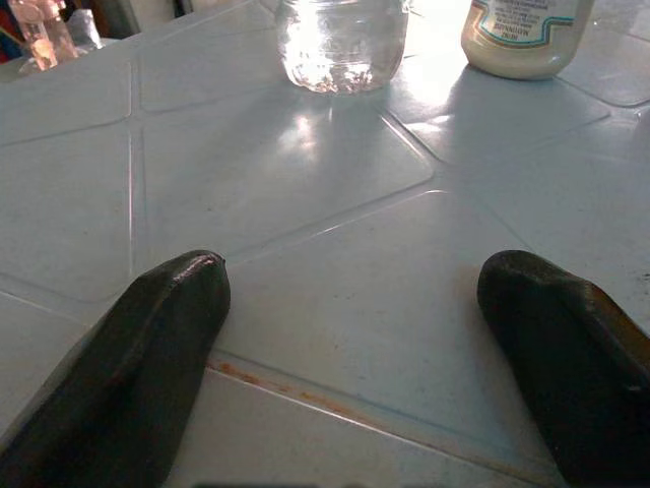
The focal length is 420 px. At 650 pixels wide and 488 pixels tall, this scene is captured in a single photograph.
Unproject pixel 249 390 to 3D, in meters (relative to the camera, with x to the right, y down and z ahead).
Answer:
(-0.017, 0.032, 0.090)

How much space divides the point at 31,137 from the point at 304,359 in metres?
0.160

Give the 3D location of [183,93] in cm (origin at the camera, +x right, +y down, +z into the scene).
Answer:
(-7.1, -7.4, 19.9)

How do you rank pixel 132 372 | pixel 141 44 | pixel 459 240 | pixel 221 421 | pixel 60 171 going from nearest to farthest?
pixel 132 372
pixel 221 421
pixel 459 240
pixel 60 171
pixel 141 44

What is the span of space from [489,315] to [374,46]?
12.8cm

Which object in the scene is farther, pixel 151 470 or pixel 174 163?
pixel 174 163

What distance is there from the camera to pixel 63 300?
4.21 inches

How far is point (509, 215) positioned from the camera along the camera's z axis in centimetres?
12.9

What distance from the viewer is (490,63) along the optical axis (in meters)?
0.205

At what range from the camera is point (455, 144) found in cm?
16.0

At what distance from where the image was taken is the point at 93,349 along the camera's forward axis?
0.062 m

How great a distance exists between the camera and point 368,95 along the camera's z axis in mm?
191

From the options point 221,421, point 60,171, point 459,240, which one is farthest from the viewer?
point 60,171

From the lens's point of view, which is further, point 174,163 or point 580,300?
point 174,163

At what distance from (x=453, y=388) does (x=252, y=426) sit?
0.143 ft

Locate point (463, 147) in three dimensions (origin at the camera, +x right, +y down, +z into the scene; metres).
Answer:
(0.052, -0.037, 0.158)

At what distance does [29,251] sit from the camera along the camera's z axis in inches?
4.76

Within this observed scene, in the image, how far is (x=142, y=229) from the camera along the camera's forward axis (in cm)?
12.6

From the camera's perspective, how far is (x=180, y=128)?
0.570 feet

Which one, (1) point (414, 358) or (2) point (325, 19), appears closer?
(1) point (414, 358)

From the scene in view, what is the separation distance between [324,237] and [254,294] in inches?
1.10

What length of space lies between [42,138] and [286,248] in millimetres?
128

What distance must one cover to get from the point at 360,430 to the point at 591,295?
5.0cm
